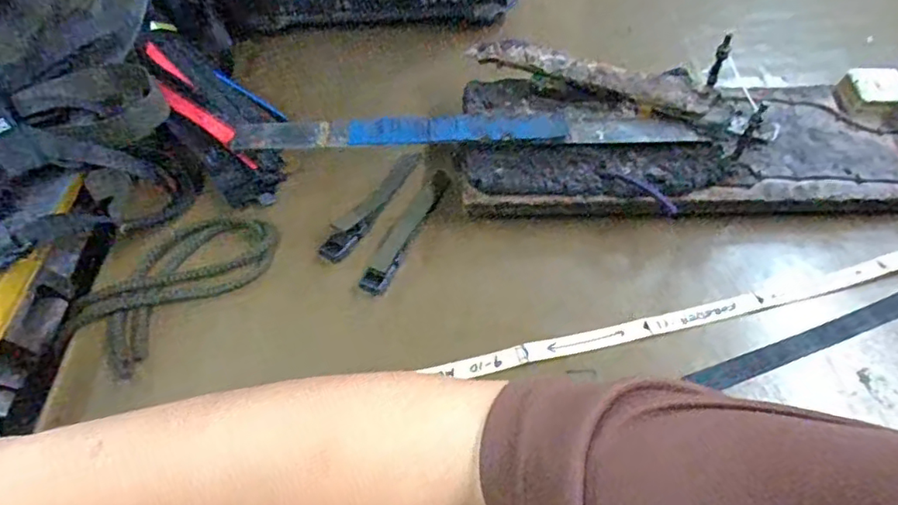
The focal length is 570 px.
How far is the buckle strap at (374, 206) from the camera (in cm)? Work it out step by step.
Edges: (416, 152), (324, 258)
Actual span ≈ 13.2 cm
Span in pixels = √((416 - 324)² + (258 - 152)²) = 140 px
Depth = focal length × actual span / span in pixels = 570 × 13.2 / 140 = 53.7 cm
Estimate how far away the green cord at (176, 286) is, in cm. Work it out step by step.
Edges: (105, 356), (272, 225)
Actual span ≈ 18.3 cm
Span in pixels = √((272 - 105)² + (356 - 225)²) = 212 px
Depth = focal length × actual span / span in pixels = 570 × 18.3 / 212 = 49.2 cm
